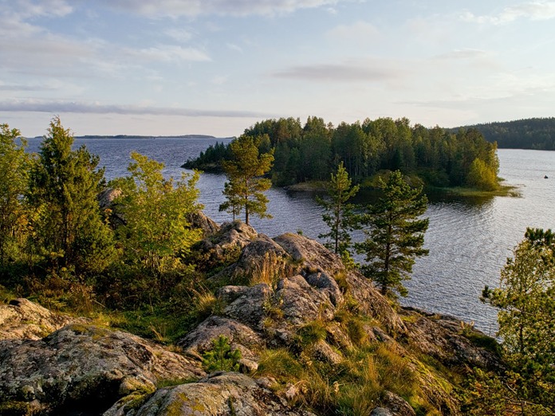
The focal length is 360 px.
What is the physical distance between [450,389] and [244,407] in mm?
9737

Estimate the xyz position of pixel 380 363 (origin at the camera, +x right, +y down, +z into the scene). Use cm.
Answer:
(267, 402, 921)

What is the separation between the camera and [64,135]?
46.9ft

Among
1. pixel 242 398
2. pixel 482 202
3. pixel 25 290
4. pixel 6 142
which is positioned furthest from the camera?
pixel 482 202

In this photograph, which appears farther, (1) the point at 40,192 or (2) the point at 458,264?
(2) the point at 458,264

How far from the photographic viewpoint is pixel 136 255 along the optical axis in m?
15.1

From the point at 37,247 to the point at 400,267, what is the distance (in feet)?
89.6

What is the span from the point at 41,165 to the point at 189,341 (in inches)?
397

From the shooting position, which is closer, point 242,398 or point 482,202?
point 242,398

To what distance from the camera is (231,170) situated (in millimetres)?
37760

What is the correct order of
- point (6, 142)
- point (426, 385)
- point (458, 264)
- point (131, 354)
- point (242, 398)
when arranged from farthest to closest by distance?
1. point (458, 264)
2. point (6, 142)
3. point (426, 385)
4. point (131, 354)
5. point (242, 398)

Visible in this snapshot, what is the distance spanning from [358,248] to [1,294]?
88.4 feet

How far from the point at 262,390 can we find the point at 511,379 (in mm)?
8632

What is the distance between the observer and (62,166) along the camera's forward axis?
45.9ft

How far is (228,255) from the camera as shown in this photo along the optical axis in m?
18.4

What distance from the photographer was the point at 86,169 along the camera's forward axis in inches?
580

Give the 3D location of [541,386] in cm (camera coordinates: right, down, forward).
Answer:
(667, 452, 887)

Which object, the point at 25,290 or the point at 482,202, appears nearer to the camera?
the point at 25,290

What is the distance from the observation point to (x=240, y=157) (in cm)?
3795

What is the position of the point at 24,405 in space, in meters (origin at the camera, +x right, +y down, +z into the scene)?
(-3.52, 2.75, 5.15)

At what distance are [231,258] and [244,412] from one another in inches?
530

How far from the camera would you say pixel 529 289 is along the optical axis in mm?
21258

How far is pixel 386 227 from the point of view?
32.4m
